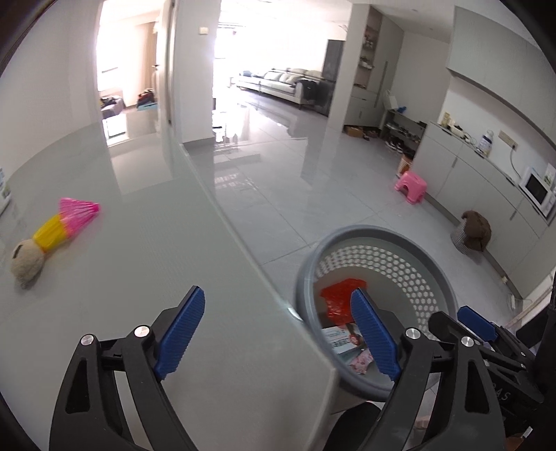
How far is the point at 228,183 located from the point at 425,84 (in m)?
3.56

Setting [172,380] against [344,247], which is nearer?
[172,380]

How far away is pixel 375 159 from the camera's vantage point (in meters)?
2.50

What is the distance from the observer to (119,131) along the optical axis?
1.646 ft

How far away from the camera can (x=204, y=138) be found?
2.11 meters

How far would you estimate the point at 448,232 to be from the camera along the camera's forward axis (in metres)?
1.58

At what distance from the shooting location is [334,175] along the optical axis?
195.8cm

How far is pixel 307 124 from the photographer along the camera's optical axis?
10.255ft

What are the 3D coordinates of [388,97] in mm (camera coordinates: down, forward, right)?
(-2356, 2803, 1923)

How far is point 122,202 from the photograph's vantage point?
0.873ft

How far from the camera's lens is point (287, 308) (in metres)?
0.19

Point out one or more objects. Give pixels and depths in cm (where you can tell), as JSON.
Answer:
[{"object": "pink stool", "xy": [409, 186], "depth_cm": 180.1}, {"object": "basket", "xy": [365, 230], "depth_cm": 31.6}, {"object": "cloth-covered hamper", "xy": [472, 232]}]

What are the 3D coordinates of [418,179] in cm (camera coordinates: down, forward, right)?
(-53.2, 177.2, 141.5)

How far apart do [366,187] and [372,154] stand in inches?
42.81

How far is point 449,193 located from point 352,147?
144.6 cm

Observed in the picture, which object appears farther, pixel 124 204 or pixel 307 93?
pixel 307 93

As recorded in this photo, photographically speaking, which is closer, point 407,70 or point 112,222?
point 112,222

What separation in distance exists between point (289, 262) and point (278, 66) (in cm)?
551.8
